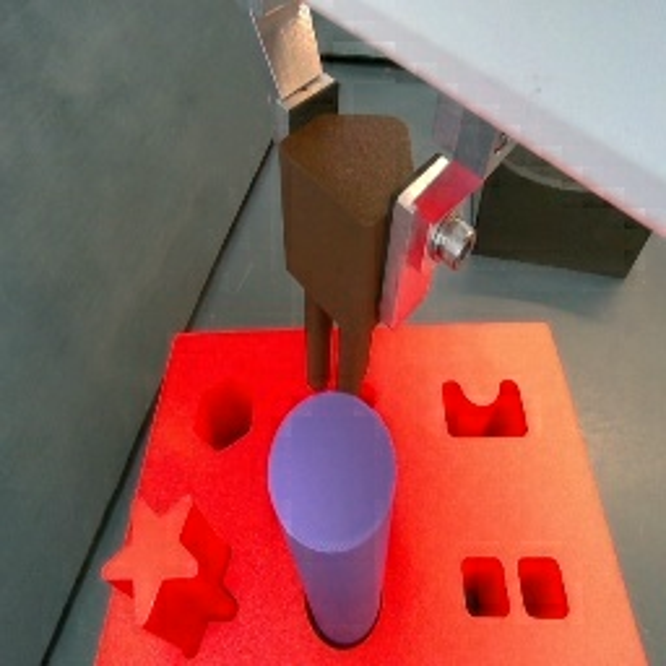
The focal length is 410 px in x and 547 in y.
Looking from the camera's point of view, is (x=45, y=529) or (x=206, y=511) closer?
(x=206, y=511)

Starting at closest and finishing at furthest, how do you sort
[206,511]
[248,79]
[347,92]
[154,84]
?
[206,511], [154,84], [248,79], [347,92]

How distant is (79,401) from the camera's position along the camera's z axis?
25.5 cm

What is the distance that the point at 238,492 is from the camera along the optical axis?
0.207 m

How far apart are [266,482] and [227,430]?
2.43 inches

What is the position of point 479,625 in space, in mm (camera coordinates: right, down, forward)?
(66, 93, 172)

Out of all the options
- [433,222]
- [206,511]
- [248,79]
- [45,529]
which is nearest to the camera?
[433,222]

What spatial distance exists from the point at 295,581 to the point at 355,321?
0.105 m

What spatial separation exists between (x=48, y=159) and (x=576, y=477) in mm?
348

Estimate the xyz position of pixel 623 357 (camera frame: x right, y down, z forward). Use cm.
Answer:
(21.0, 1.1, 28.4)

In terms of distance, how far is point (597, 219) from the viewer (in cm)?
29.4

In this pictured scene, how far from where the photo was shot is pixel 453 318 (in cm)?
31.1

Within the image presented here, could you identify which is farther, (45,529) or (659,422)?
(659,422)

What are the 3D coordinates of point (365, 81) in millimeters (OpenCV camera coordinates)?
(48, -226, 481)

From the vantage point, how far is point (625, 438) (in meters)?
0.257

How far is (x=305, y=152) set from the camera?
0.121m

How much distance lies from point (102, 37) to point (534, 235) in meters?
0.357

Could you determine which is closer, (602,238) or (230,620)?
(230,620)

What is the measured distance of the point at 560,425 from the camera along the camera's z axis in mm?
211

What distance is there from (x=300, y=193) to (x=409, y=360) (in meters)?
0.133

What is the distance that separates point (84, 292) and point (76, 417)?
63 mm

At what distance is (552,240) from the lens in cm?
31.4

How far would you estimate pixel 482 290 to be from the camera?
0.322 metres
